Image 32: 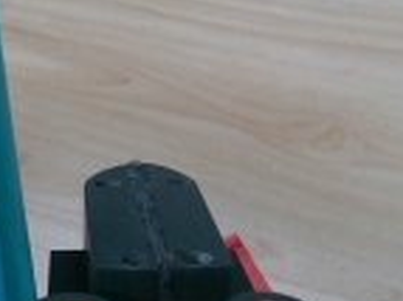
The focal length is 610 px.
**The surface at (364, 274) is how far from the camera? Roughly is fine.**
24cm

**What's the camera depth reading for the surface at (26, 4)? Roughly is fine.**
37cm

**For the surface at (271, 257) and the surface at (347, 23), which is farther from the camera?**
The surface at (347, 23)

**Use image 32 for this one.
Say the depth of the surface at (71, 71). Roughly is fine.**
33cm

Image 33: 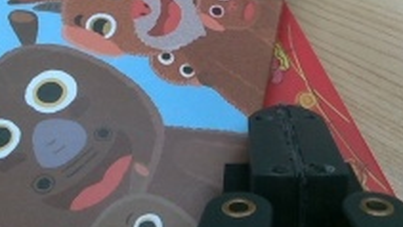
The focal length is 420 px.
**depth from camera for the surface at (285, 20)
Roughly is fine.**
14cm

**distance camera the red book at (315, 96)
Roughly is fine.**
12cm

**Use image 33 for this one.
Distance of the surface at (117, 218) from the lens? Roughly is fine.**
9cm

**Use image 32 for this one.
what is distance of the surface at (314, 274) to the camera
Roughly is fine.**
24cm

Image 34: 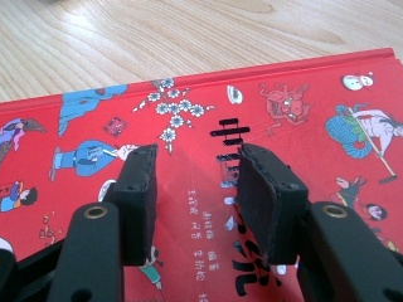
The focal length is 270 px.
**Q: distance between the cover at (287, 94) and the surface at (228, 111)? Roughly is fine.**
3cm

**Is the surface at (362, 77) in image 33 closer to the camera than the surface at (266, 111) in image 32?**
Yes

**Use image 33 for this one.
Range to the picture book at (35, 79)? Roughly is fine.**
10cm

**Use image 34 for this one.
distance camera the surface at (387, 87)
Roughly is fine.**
14cm

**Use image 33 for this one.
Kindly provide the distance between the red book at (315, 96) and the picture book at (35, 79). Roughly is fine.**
8cm

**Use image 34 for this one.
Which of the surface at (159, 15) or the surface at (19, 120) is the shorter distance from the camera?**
The surface at (19, 120)

